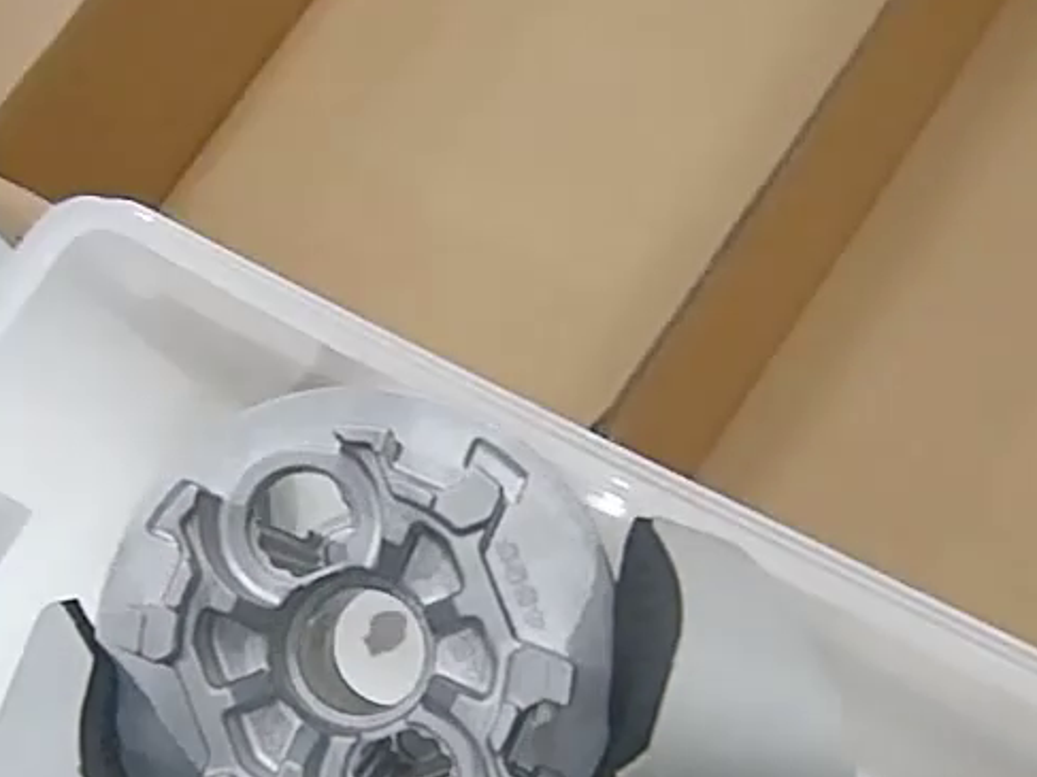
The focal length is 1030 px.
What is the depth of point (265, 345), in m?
0.237
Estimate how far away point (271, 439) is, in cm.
11.2
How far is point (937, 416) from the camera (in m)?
0.266
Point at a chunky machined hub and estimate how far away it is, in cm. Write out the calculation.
Position in the image: (360, 626)
Edge pixels: (111, 652), (607, 652)
Apparent size = 607 - 111 = 496 px
Physical size ~ 5.2 cm
Distance from the camera = focal length * physical size / apparent size = 1030 * 5.2 / 496 = 10.8 cm
